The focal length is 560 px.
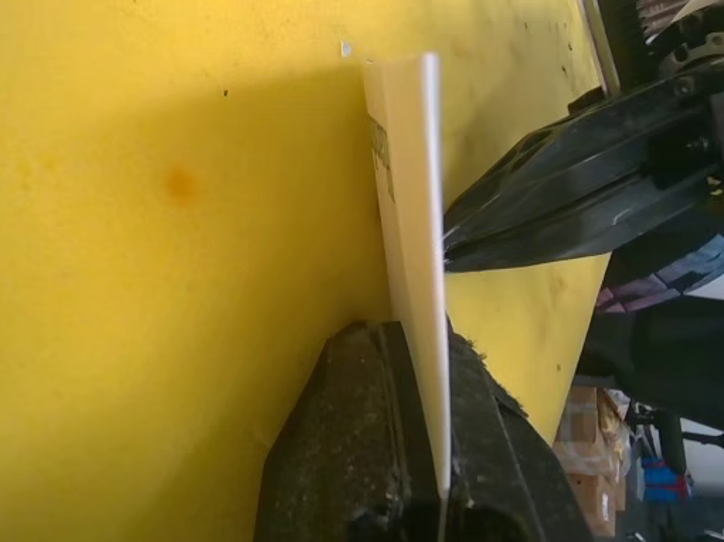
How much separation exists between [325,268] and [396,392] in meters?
0.03

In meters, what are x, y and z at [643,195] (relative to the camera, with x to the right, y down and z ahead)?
(0.063, -0.017, 0.127)

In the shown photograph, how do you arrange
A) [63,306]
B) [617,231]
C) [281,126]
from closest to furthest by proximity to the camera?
[63,306] < [281,126] < [617,231]

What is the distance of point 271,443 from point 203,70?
54 millimetres

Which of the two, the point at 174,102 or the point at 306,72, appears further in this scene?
the point at 306,72

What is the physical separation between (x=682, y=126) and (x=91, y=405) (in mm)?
130

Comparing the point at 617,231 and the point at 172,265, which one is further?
the point at 617,231

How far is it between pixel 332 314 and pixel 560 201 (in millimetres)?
58

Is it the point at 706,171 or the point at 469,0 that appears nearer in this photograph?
the point at 706,171

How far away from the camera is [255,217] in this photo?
0.08 m

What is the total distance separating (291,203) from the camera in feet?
0.29

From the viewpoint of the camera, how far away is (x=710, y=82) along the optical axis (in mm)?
125

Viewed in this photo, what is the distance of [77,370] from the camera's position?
6.0cm

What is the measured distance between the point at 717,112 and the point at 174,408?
12.8 cm

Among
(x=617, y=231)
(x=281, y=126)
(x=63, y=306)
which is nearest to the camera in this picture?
(x=63, y=306)

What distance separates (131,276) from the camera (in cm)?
6.7

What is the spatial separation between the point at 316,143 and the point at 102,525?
6.6cm

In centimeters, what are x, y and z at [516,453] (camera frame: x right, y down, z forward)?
(1.8, 2.2, 6.6)

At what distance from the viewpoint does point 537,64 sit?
0.767 feet

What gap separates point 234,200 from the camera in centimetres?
8.0

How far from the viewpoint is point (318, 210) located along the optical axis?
94 mm

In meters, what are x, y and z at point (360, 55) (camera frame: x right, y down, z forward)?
(0.000, -0.042, 0.112)

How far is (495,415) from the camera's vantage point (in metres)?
0.07
